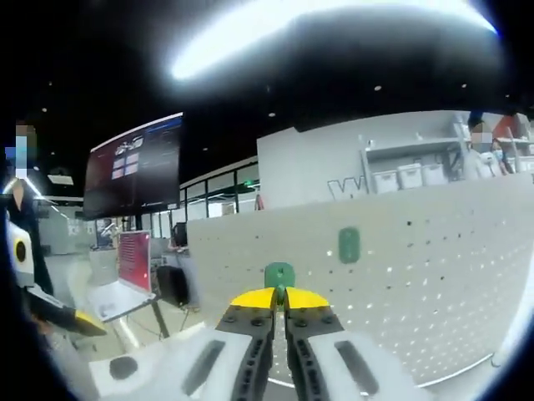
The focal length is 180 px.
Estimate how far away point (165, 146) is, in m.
0.496
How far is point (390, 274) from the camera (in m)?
0.169
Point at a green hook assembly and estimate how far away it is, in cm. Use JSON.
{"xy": [279, 274], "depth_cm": 13.7}
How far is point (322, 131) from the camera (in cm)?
272.5
